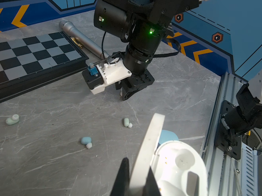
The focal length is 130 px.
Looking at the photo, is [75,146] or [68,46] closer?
[75,146]

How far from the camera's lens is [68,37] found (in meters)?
0.446

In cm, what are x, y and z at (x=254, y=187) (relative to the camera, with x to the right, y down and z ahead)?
(30.6, 20.6, 33.6)

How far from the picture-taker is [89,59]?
1.518 ft

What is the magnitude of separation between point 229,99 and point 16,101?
677 millimetres

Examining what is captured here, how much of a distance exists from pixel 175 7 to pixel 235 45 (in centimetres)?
54.4

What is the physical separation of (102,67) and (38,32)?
0.393m

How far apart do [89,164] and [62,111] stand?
137 millimetres

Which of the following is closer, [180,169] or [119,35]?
[180,169]

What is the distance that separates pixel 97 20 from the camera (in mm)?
223

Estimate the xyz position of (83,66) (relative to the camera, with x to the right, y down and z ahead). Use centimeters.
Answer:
(-15.2, -9.6, 42.6)

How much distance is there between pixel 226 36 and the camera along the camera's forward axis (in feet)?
1.810

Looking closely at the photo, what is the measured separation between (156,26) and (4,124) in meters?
0.359

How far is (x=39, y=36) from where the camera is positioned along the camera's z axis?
418 mm

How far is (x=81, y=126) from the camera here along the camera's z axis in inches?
12.84

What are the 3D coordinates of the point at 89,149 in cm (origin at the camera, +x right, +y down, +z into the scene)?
(-9.1, 10.3, 30.3)

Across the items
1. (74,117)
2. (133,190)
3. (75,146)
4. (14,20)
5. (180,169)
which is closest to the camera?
(133,190)

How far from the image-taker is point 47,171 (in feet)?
0.870

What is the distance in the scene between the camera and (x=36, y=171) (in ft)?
0.860

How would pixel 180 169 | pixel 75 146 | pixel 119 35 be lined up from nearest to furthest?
1. pixel 180 169
2. pixel 119 35
3. pixel 75 146

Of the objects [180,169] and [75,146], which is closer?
[180,169]

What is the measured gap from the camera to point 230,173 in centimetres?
34.4

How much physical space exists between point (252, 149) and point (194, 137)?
0.625 feet
